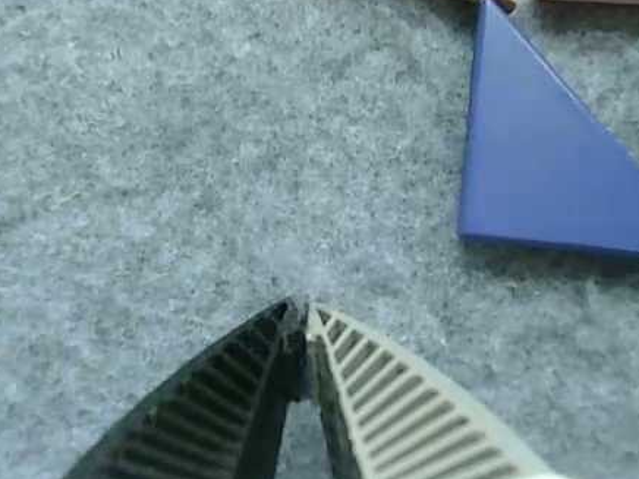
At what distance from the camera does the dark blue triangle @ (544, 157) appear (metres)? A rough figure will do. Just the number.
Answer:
0.12
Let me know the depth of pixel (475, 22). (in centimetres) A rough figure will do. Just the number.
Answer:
13
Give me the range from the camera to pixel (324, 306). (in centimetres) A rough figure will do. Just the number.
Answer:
12
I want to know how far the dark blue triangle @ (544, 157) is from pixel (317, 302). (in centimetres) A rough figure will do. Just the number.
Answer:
5
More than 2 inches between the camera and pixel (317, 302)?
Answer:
yes
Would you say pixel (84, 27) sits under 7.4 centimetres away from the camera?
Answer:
no
